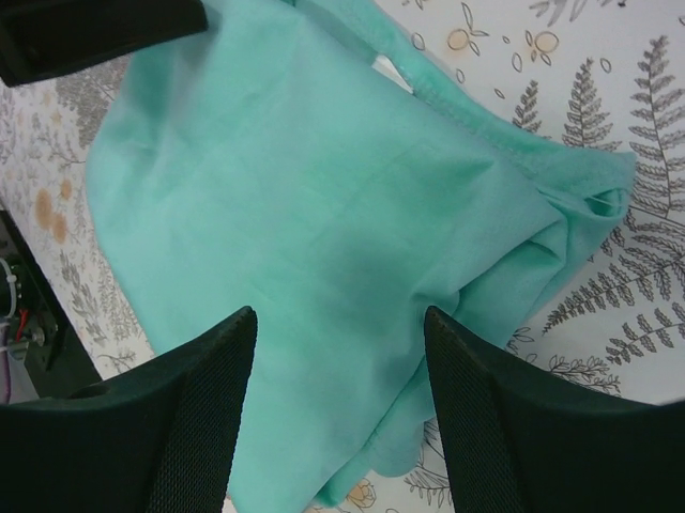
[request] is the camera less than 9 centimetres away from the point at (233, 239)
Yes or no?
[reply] no
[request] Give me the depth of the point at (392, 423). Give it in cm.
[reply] 16.7 centimetres
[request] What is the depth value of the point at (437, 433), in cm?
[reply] 18.2 centimetres
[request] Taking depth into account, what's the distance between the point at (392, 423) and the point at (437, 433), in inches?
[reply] 1.1 inches
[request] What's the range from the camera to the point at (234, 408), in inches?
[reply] 4.6 inches
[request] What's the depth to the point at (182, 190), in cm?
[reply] 23.3 centimetres
